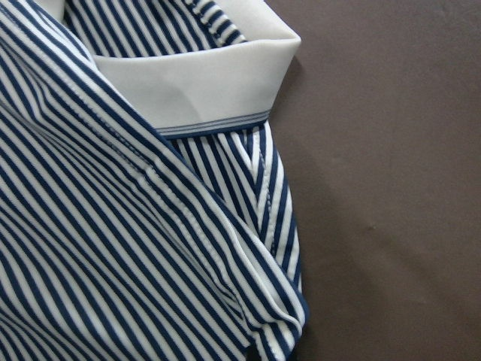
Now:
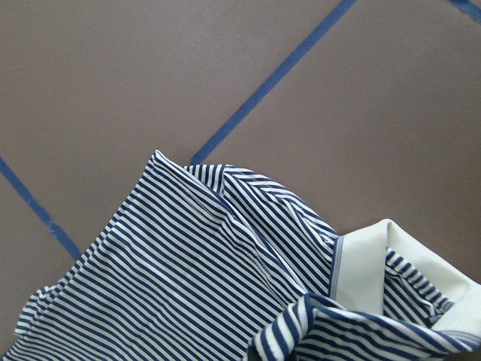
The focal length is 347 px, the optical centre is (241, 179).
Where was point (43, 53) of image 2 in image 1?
out of view
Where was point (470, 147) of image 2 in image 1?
out of view
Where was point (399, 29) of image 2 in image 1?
out of view
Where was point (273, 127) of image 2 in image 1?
out of view
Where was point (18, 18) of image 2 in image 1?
out of view
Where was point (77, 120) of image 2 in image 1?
out of view
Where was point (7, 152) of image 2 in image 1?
out of view
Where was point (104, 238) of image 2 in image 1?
out of view
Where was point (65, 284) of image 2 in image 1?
out of view
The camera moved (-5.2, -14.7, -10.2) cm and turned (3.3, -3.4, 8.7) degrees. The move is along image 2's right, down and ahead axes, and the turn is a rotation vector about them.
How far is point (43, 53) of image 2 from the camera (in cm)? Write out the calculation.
Same point in image 1: out of view, so can't triangulate
Depth by eye ≈ 35.5 cm
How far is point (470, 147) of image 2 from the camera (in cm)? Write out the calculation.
Same point in image 1: out of view, so can't triangulate
Depth by eye ≈ 27.7 cm
